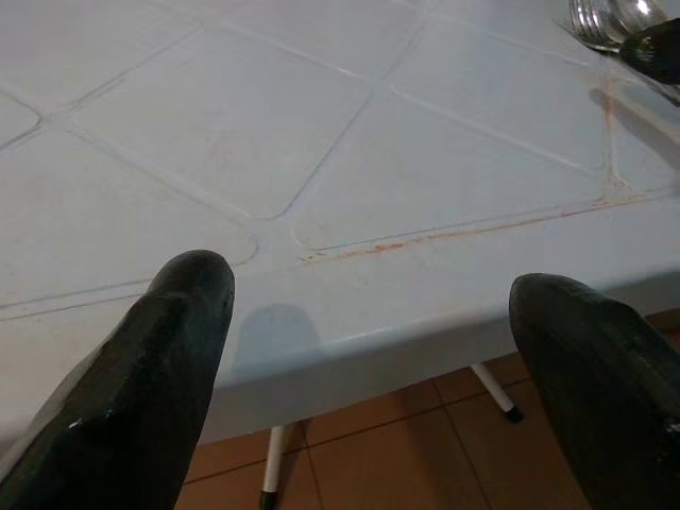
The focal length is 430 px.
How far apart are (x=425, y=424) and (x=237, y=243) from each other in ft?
2.639

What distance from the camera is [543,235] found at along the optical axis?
0.161 metres

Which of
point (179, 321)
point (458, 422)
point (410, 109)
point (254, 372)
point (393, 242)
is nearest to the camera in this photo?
point (179, 321)

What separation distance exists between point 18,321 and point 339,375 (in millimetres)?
92

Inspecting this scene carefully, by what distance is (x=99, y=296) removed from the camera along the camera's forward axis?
0.418 ft

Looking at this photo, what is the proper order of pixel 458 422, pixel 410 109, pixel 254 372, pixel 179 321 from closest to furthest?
1. pixel 179 321
2. pixel 254 372
3. pixel 410 109
4. pixel 458 422

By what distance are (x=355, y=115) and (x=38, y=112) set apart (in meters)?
0.137

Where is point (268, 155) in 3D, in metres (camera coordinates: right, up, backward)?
(-0.033, 0.040, -0.177)

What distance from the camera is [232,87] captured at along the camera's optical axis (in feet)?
0.682

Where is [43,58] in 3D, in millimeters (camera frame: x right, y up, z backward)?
(-150, 96, -210)

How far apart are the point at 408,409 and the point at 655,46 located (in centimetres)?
76.4

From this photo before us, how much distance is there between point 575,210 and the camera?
17.1 centimetres

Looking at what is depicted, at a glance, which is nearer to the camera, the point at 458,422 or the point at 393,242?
the point at 393,242

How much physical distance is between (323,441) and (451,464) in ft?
0.804

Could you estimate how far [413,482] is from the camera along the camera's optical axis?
2.618 ft

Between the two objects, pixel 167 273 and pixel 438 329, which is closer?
pixel 167 273

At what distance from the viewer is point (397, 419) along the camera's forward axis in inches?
33.63

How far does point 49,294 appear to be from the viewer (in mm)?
126

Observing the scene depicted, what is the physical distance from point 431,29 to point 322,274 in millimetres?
207

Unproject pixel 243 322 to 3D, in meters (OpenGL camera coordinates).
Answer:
(-0.030, -0.020, -0.126)

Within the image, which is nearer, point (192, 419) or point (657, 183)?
point (192, 419)

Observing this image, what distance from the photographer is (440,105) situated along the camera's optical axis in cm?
21.4

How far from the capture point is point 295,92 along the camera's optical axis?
0.209 meters
